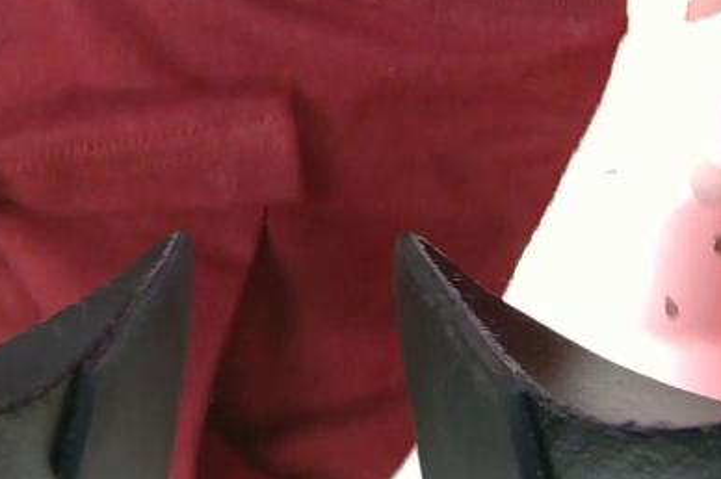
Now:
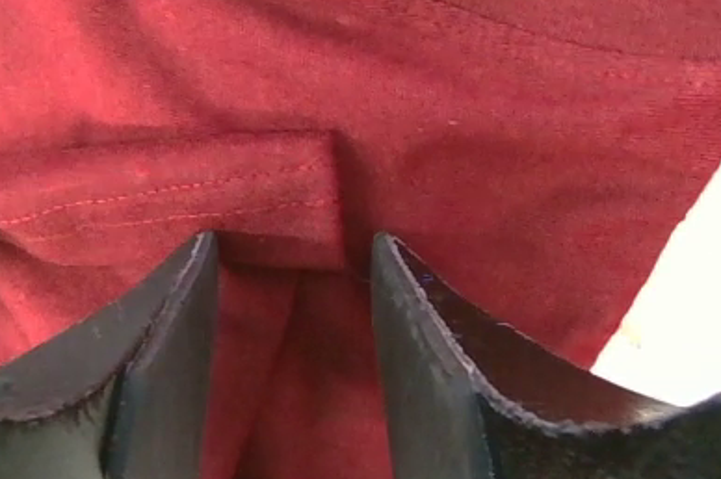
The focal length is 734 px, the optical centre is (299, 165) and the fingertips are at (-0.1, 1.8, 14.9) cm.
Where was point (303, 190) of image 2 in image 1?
[269, 137]
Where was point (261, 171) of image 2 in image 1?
[233, 123]
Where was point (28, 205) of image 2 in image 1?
[25, 160]
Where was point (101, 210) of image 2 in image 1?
[94, 160]
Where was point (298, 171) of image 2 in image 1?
[264, 121]
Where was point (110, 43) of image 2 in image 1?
[100, 18]
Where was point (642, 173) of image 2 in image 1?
[541, 111]
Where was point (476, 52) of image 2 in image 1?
[408, 16]
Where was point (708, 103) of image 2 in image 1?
[587, 50]
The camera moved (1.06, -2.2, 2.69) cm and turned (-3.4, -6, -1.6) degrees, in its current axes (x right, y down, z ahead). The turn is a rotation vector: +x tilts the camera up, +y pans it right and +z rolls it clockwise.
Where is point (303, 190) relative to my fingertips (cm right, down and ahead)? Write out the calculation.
Match in image 1: (269, 137)
Lens distortion: small
Without the rotation = (269, 137) rotated by (3.4, 6, 1.6) degrees = (347, 93)
Disparity in y = 93 - 190 = -97 px
Pixels from centre = 93 - 165 = -72 px
Depth = (focal length * move down - pixels from centre * move ahead) / disparity = (734 * (-2.2) - (-72) * 2.69) / (-97) = (-1614.8 - (-193.68)) / (-97) = -1421.12 / (-97) = 14.7 cm
Right of the camera = (x - centre x) * depth / focal length = (303 - 299) * 14.7 / 734 = 0.1 cm
Down from the camera = (y - centre y) * depth / focal length = (190 - 165) * 14.7 / 734 = 0.5 cm
From the fingertips = (right, down, depth) - fingertips = (0.1, 0.5, 14.7) - (-0.1, 1.8, 14.9) = (0.2, -1.3, -0.2) cm
Between the fingers? maybe
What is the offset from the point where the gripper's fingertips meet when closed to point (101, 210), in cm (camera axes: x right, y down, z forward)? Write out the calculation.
Match in image 1: (94, 160)
Lens distortion: small
Without the rotation = (94, 160) rotated by (3.4, 6, 1.6) degrees = (175, 112)
Disparity in y = 112 - 210 = -98 px
Pixels from centre = 112 - 165 = -53 px
Depth = (focal length * move down - pixels from centre * move ahead) / disparity = (734 * (-2.2) - (-53) * 2.69) / (-98) = (-1614.8 - (-142.57)) / (-98) = -1472.23 / (-98) = 15.0 cm
Right of the camera = (x - centre x) * depth / focal length = (101 - 299) * 15.0 / 734 = -4.0 cm
Down from the camera = (y - centre y) * depth / focal length = (210 - 165) * 15.0 / 734 = 0.9 cm
From the fingertips = (right, down, depth) - fingertips = (-4.0, 0.9, 15.0) - (-0.1, 1.8, 14.9) = (-3.9, -0.9, 0.1) cm
Between the fingers? maybe
